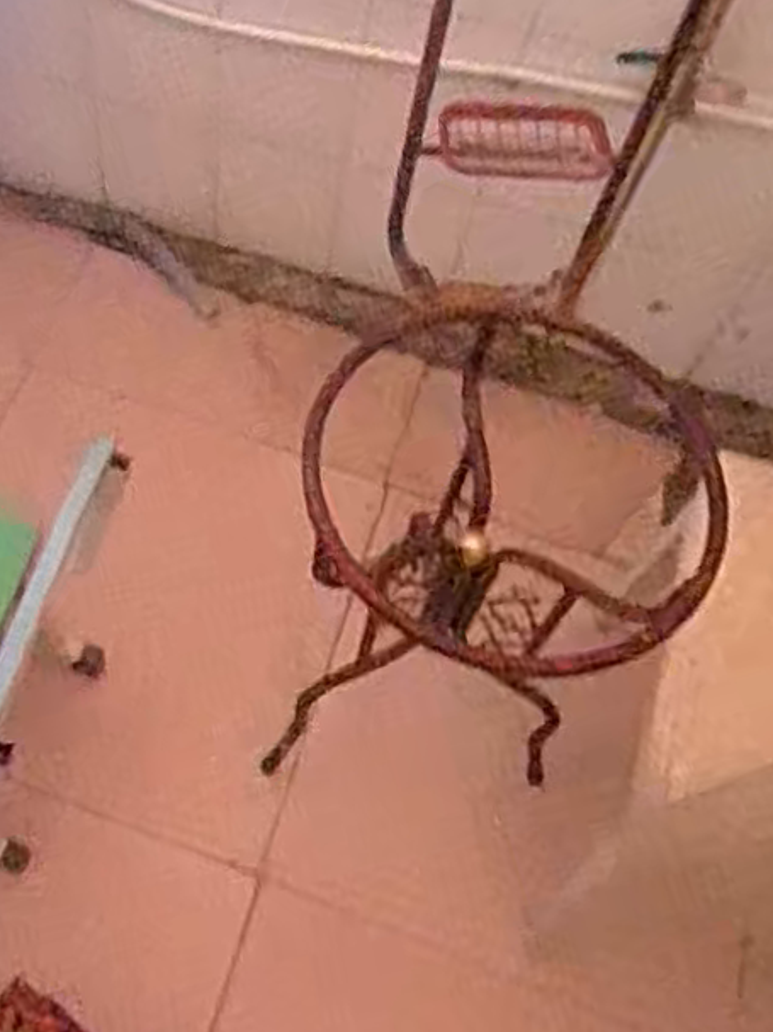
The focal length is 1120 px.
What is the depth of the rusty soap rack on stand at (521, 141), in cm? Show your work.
Endpoints: (435, 139), (612, 150)
Real size: about 16.5 cm
Size in pixels = sqrt((612 - 435)^2 + (150 - 139)^2) = 177 px
Depth = focal length * real size / size in pixels = 1120 * 16.5 / 177 = 104.4 cm
